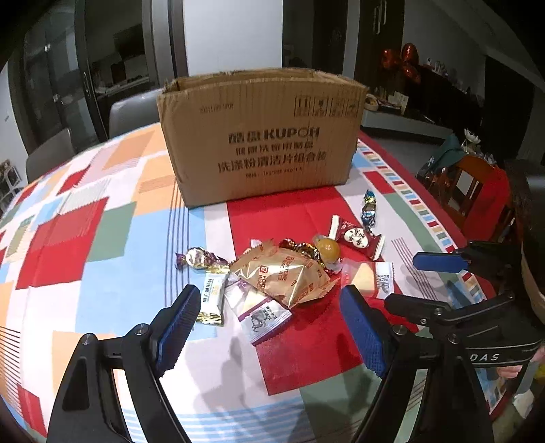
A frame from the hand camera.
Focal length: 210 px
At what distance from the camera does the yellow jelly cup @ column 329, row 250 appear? 201 millimetres
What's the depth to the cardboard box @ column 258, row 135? 207 millimetres
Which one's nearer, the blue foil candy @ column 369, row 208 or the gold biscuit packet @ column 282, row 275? the gold biscuit packet
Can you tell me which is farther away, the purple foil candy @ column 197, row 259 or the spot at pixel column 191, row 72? the spot at pixel column 191, row 72
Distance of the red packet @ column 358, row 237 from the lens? 212 millimetres
